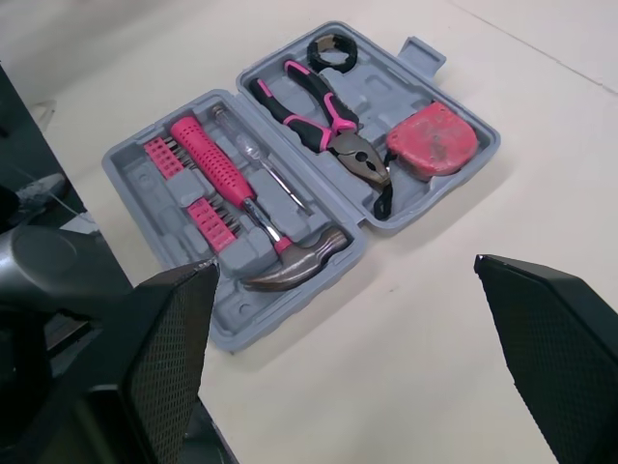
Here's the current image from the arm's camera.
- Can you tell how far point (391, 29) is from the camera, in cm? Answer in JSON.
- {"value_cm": 38.4}
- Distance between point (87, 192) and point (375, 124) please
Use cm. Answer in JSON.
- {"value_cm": 24.8}
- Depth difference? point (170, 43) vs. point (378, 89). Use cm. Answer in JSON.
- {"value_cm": 7.4}
